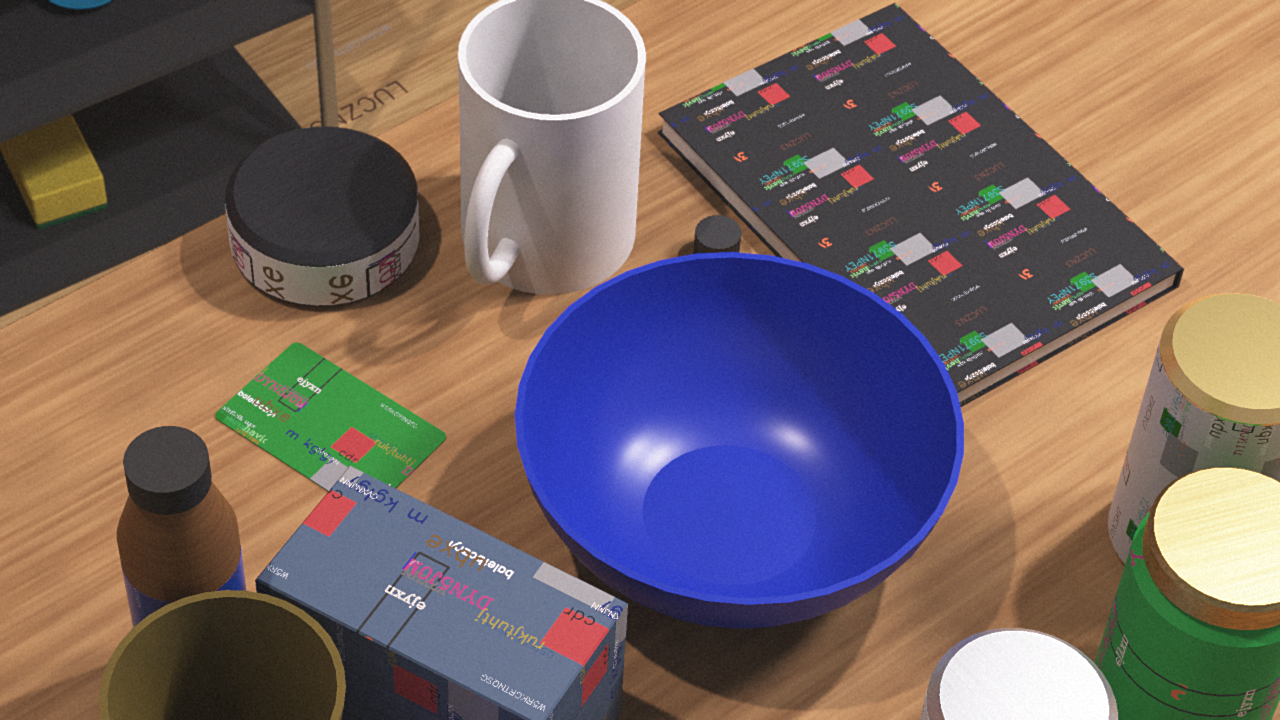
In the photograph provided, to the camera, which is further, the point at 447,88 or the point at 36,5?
the point at 447,88

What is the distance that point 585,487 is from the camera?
108.7cm

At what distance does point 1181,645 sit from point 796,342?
0.760 feet

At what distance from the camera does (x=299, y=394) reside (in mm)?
1133

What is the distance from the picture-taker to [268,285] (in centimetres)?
115.9

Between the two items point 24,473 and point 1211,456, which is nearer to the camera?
point 1211,456

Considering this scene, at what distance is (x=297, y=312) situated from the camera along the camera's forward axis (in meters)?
1.16

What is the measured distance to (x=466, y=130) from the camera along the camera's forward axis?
1.13 metres

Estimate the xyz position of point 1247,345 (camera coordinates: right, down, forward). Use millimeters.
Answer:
(233, -6, 1012)

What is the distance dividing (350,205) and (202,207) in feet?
3.82

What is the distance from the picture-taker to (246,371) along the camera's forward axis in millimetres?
1141

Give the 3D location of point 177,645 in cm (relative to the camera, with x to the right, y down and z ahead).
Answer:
(-16.9, 10.4, 96.2)

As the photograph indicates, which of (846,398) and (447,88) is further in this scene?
(447,88)

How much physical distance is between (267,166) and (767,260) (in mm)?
233

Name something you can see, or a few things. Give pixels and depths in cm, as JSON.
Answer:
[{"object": "box", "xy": [447, 614], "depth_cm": 97.1}, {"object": "bowl", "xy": [738, 437], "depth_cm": 112.2}]

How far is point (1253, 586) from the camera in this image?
0.95m

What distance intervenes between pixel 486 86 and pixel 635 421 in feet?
0.55

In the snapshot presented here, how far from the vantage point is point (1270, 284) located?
1.20 m
